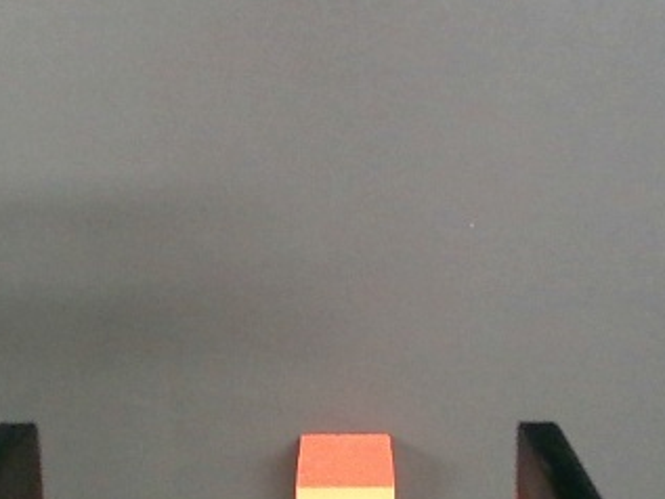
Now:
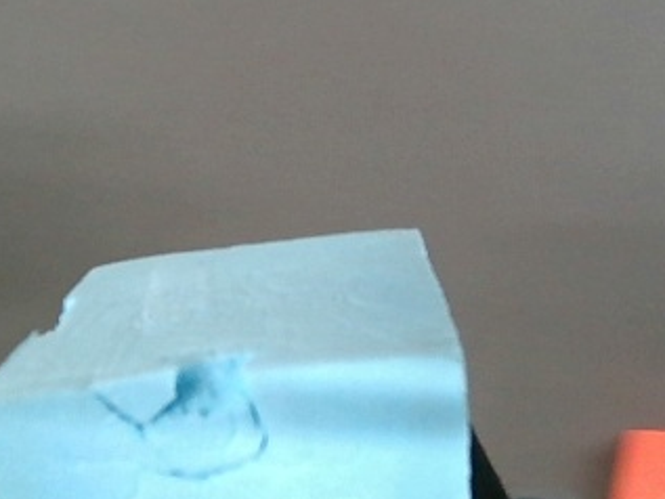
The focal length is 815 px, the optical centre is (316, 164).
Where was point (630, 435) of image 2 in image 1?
[303, 440]
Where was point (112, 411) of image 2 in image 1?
out of view
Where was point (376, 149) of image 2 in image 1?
[30, 191]
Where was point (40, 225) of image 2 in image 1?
out of view
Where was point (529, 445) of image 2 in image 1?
[212, 452]
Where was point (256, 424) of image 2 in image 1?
out of view
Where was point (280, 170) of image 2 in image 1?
out of view
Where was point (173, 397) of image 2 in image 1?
out of view
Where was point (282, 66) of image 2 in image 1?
out of view
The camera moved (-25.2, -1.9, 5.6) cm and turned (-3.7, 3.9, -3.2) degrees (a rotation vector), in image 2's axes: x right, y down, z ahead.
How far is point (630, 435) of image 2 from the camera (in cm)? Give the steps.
In image 1: (303, 440)
Lens distortion: small
Corrected for the turn = (303, 440) rotated by (3.7, -3.9, 3.2) degrees = (234, 381)
Parallax in x = 234 − 630 = -396 px
Pixels from centre = 234 − 316 = -82 px
Depth = (focal length × move right − pixels from centre × move ahead) ÷ parallax = (815 × (-25.2) − (-82) × 5.6) ÷ (-396) = (-20538 − (-459.2)) ÷ (-396) = -20078.8 ÷ (-396) = 50.7 cm
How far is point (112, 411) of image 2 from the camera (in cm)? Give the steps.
In image 1: out of view, so can't triangulate
Depth ≈ 9.8 cm
